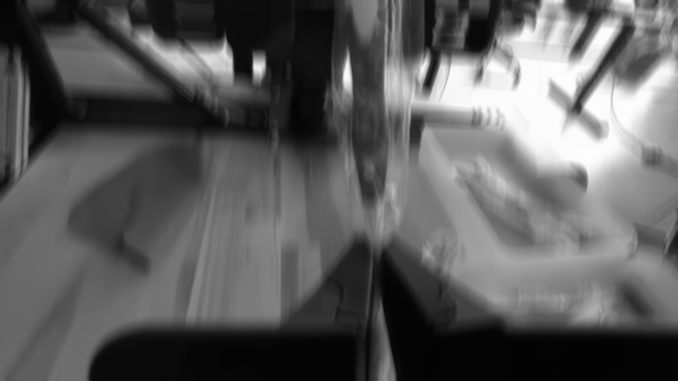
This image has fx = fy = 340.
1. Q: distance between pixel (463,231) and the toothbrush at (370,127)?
35 cm
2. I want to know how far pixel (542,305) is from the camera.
37 cm
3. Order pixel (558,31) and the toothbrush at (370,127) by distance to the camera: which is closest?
the toothbrush at (370,127)
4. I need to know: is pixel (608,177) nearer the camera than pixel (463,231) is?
no
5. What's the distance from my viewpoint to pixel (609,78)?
348 cm
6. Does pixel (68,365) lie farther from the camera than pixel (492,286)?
no
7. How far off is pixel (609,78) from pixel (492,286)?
421 cm
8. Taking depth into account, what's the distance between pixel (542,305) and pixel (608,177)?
234 cm
